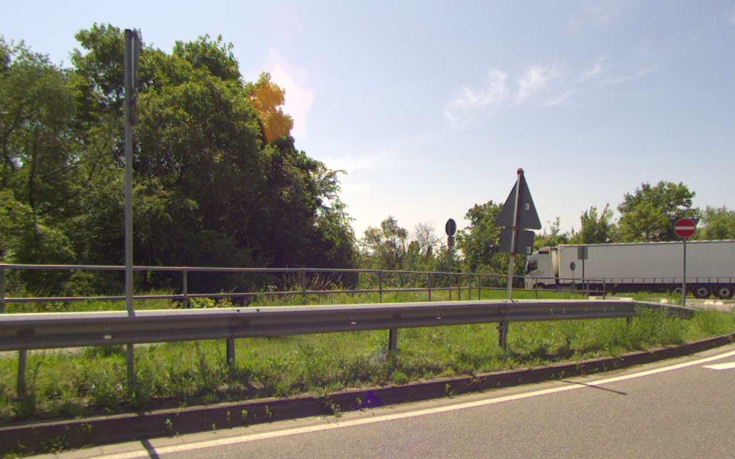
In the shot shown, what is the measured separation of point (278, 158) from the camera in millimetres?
28510

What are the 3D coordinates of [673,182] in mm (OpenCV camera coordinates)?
(29001, -4264, 55691)

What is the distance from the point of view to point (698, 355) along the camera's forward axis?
363 inches

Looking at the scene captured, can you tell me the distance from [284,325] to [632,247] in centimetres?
4184

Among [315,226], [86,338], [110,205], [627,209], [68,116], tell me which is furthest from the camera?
[627,209]

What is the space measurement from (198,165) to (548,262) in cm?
3288

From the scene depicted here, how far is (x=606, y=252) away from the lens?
4343cm

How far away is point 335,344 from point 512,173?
334 cm

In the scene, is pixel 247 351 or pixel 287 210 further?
pixel 287 210

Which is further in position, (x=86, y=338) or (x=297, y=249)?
(x=297, y=249)

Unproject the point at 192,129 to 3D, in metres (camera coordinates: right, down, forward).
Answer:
(-6.28, -3.42, 20.59)

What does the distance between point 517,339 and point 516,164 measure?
8.11ft

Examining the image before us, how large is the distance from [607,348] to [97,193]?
50.3ft

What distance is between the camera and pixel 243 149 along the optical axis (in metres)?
22.8

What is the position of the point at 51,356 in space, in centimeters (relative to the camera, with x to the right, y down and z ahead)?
(-356, 137, 632)

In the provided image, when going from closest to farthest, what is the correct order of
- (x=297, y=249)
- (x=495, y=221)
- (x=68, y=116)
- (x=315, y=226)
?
(x=495, y=221), (x=68, y=116), (x=297, y=249), (x=315, y=226)

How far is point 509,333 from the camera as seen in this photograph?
8841 mm

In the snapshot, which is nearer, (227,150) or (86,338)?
(86,338)

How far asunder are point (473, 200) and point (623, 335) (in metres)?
58.0

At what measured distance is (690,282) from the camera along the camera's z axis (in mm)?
41425

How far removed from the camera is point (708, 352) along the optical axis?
942cm

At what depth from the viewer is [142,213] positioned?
694 inches

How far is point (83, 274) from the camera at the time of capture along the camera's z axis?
53.7ft
